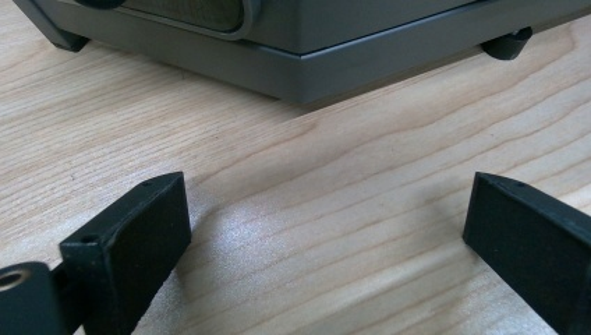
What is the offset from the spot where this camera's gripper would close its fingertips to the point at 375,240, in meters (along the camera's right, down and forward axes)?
(0.025, 0.025, 0.019)

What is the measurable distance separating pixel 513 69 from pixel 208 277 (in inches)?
7.91

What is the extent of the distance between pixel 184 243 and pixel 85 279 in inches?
1.42

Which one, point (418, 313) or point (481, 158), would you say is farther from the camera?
point (481, 158)

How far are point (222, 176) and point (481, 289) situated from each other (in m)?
0.123

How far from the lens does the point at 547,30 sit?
0.629 feet

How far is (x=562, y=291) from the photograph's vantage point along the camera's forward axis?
7.0 centimetres

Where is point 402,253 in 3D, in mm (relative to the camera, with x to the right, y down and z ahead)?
(46, 37, 130)

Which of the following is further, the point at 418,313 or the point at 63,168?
the point at 63,168

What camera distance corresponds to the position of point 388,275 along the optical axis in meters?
0.126

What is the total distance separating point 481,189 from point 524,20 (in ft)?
0.415

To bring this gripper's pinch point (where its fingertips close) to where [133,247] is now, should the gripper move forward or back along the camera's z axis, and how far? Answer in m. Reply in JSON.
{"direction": "back", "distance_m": 0.045}

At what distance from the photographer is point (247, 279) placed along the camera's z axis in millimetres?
125

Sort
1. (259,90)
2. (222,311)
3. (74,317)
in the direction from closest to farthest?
(74,317), (222,311), (259,90)

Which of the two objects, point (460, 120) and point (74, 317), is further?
point (460, 120)

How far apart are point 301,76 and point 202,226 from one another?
7.8cm

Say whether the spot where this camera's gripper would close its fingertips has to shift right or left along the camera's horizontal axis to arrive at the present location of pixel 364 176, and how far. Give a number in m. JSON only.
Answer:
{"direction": "right", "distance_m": 0.024}

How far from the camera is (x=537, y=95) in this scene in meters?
0.168

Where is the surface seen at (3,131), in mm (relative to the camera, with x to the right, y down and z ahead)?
(-150, -18, 155)

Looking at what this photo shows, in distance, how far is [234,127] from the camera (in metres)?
0.158

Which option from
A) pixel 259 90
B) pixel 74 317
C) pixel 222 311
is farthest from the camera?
pixel 259 90

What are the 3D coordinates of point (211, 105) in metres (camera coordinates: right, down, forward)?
(-0.046, -0.034, 0.164)

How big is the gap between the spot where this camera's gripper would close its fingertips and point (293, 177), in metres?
0.034

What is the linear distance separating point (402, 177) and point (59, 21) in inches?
7.82

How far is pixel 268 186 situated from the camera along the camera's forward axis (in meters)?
0.143

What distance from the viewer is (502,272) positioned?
8.9 cm

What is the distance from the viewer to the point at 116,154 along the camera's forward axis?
150 millimetres
